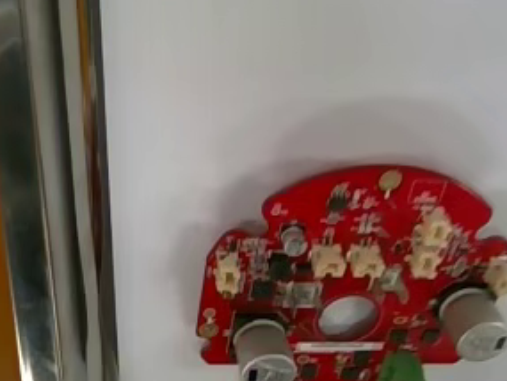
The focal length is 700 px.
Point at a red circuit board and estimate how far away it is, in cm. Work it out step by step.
Position in the image: (401, 241)
Edge pixels: (199, 337), (478, 234)
Size in the image = √((478 − 199)² + (337 − 234)²) = 297 px
Real size ≈ 8.6 cm
Distance = focal length × real size / size in the image = 700 × 8.6 / 297 = 20.3 cm
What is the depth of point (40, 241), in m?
0.168
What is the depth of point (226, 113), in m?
0.190
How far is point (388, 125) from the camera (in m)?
0.196
